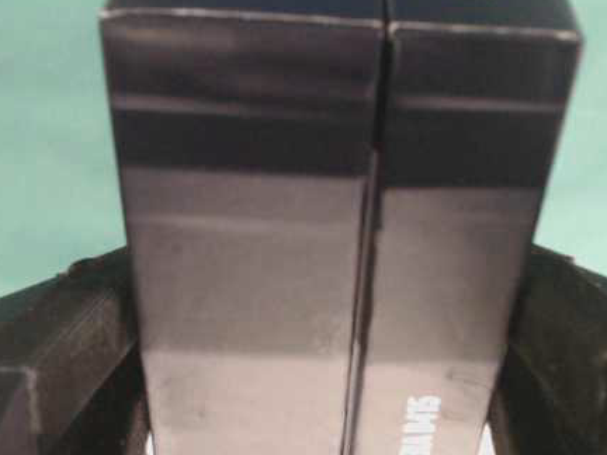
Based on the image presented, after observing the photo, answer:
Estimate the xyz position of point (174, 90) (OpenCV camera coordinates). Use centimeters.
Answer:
(-1.4, -1.5, 10.1)

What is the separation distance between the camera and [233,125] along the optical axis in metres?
0.104

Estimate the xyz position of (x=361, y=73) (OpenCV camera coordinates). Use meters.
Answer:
(0.006, -0.017, 0.100)

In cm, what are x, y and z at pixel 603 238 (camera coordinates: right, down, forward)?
(15.7, 0.6, 47.5)

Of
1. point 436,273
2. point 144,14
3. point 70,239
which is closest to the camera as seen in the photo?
point 144,14

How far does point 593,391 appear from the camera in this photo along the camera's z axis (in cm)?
9.5

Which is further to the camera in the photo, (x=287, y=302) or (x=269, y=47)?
(x=287, y=302)

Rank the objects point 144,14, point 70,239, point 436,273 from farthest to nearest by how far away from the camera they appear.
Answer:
point 70,239 > point 436,273 > point 144,14

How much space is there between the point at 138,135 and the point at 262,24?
0.020m

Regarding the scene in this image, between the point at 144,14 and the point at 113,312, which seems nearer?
the point at 144,14

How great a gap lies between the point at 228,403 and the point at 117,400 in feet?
0.056

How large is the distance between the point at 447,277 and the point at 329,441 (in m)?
0.039

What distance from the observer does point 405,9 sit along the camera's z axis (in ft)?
0.324

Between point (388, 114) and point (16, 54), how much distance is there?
0.374 metres

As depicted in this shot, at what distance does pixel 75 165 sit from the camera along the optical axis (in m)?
0.467

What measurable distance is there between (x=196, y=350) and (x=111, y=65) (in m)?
0.047

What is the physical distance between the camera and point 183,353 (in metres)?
0.130

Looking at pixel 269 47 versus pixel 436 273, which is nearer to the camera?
pixel 269 47

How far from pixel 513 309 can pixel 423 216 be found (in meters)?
0.018

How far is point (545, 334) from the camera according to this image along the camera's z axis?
109 mm

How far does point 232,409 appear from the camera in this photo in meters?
0.138

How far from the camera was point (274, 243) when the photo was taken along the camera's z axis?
11.6cm

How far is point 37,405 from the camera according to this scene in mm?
97
